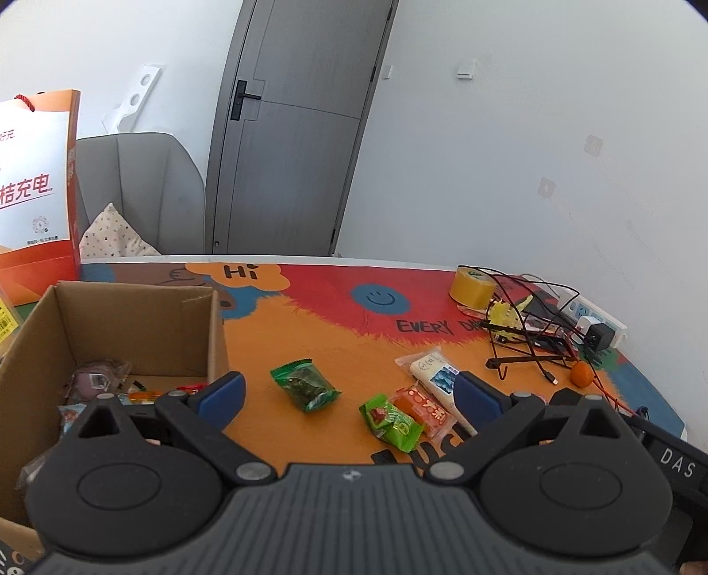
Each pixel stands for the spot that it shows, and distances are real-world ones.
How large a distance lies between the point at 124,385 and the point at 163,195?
73.0 cm

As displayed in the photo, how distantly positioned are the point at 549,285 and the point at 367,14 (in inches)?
71.34

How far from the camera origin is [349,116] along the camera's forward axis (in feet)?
5.780

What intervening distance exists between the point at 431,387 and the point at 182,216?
803mm

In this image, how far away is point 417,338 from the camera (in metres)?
0.441

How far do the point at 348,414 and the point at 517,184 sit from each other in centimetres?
90.4

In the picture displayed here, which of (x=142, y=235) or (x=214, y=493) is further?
(x=142, y=235)

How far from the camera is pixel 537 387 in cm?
39.6

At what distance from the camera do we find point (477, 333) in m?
0.486

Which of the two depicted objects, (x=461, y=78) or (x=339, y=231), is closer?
(x=461, y=78)

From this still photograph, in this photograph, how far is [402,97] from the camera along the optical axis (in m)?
1.435

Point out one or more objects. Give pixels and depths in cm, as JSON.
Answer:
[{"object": "counter", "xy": [310, 345], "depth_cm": 37.7}, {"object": "long white bar", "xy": [436, 378], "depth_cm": 33.8}, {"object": "cardboard box", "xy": [213, 336], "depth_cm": 20.0}, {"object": "orange packet", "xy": [425, 409], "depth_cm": 29.6}, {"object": "dark green packet", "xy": [305, 389], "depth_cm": 28.0}, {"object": "light green candy", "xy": [392, 423], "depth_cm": 27.2}]

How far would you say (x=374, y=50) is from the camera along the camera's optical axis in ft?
5.116

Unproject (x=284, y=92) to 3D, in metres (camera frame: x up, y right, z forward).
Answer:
(1.132, -0.366, 1.548)

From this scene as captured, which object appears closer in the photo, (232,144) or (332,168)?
(232,144)

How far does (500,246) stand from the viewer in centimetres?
96.4

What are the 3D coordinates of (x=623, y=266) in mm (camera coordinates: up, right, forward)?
(71, 653, 584)

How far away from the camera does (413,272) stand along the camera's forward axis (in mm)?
636
